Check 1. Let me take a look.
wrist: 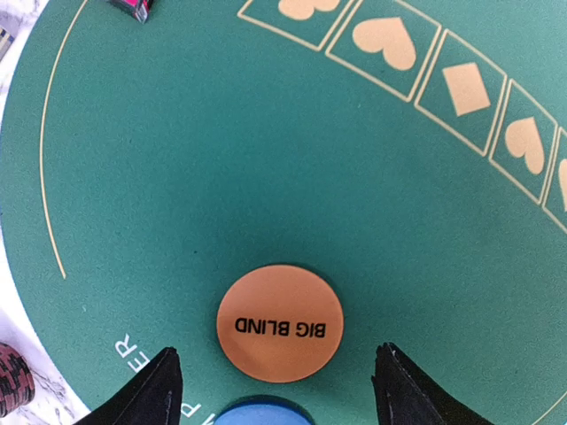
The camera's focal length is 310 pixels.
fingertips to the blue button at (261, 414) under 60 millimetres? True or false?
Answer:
True
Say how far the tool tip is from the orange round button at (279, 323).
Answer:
roughly 20 millimetres
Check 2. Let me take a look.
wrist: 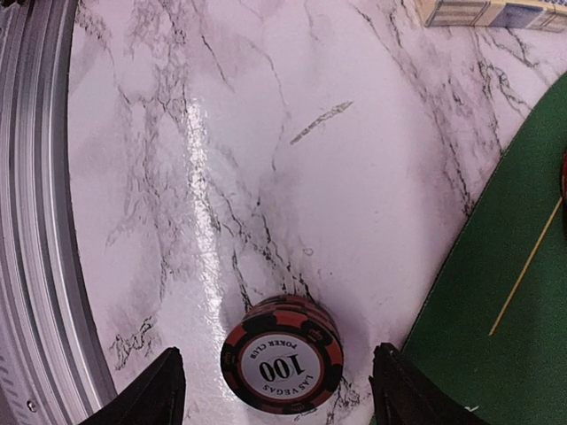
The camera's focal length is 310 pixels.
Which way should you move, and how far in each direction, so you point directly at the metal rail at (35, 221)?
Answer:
Shift it 133 millimetres to the left and 24 millimetres up.
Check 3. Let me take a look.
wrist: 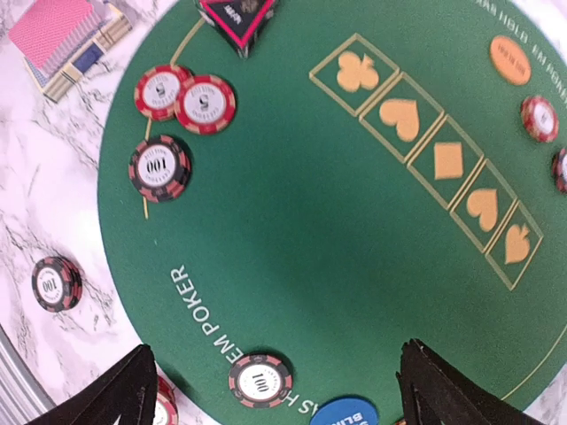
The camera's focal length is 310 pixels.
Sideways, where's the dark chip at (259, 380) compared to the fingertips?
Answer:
Probably 12 millimetres to the left.
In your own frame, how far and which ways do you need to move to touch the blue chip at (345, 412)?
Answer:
Travel 45 millimetres to the right, 110 millimetres down and 33 millimetres forward.
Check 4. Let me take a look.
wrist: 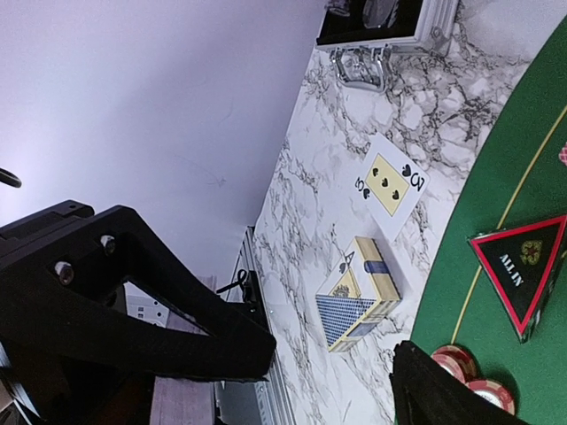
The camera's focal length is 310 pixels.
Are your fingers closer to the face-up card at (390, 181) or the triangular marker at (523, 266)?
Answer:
Go with the triangular marker.
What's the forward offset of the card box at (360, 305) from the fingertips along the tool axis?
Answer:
The card box at (360, 305) is 109 millimetres ahead.
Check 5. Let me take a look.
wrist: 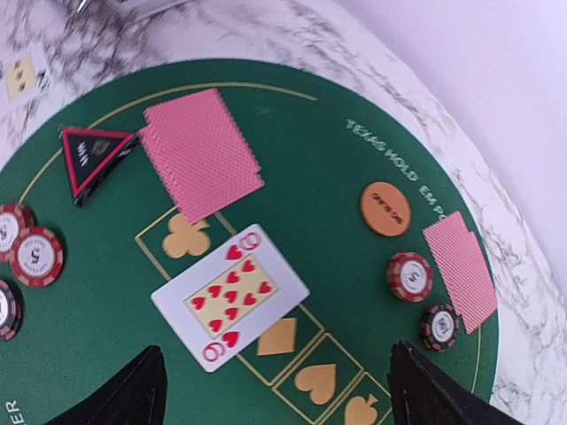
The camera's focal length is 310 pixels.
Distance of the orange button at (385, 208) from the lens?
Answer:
About 247 millimetres from the camera.
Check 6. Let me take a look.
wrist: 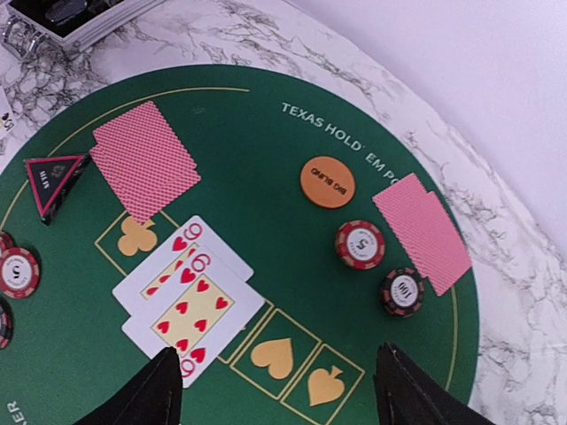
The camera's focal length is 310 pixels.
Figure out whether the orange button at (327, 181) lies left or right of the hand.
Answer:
My answer: right.
